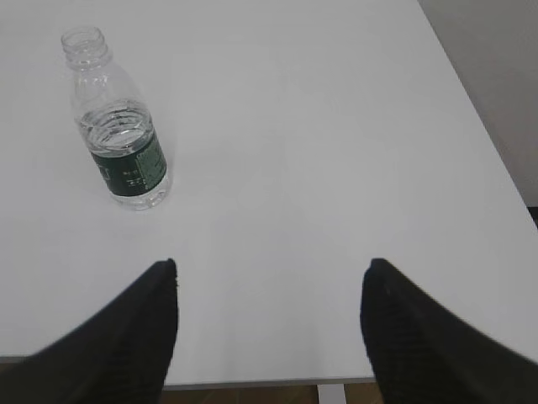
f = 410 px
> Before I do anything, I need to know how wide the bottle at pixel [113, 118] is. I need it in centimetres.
5.5
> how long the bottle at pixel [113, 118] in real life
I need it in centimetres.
17.4
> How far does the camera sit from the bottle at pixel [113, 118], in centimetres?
33.0
